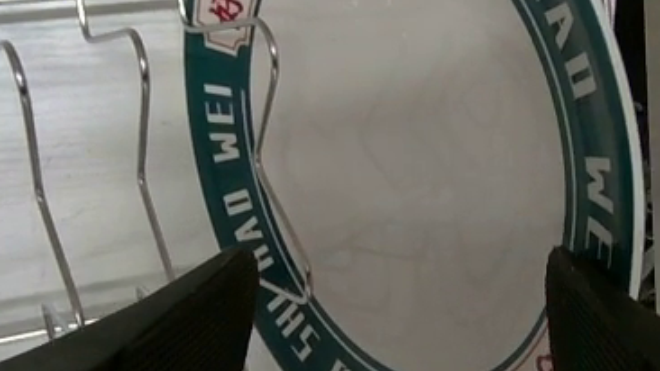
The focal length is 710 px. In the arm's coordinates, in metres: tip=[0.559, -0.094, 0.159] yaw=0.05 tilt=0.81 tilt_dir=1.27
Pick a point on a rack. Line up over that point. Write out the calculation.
Rack: at (4, 0)
Going straight down, the gripper lands at: (295, 176)
Error right in the image ≈ -0.097 m
Error up in the image ≈ 0.064 m
Image right, in the arm's axes = (cos(yaw), sin(yaw)) = (cos(0.05), sin(0.05)) = (0.999, 0.050)
Image up, in the arm's axes = (-sin(yaw), cos(yaw)) = (-0.050, 0.999)
Move = error right × image right + error up × image up = -0.097 × (0.999, 0.050) + 0.064 × (-0.050, 0.999) = (-0.100, 0.059) m
New position = tip + move = (0.559, -0.094) + (-0.100, 0.059) = (0.459, -0.035) m
Distance to move = √((-0.100)² + 0.059²) = 0.116 m
Already lined up (within 0.02 m)? 0.116 ≥ 0.02, so no
